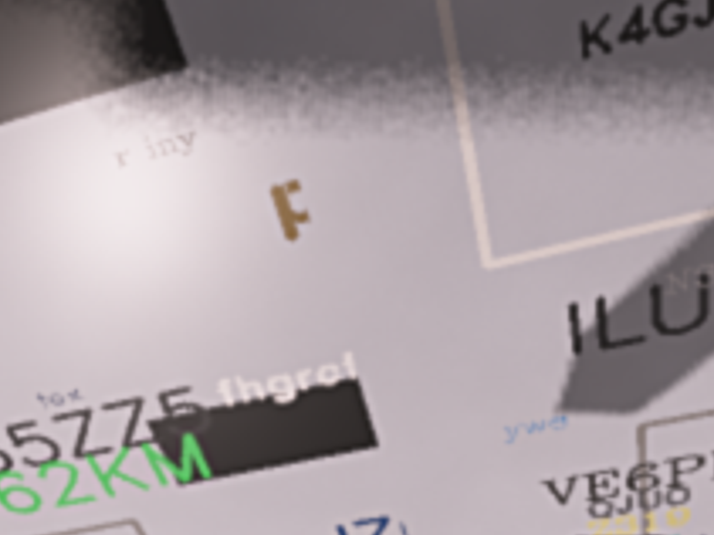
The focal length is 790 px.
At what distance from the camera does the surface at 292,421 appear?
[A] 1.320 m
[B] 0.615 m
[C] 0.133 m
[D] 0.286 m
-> C
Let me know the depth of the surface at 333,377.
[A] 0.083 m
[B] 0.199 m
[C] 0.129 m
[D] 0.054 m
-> C
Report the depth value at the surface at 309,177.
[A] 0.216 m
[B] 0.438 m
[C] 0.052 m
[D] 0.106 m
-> D
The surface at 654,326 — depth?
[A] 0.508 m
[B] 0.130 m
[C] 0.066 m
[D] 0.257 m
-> B
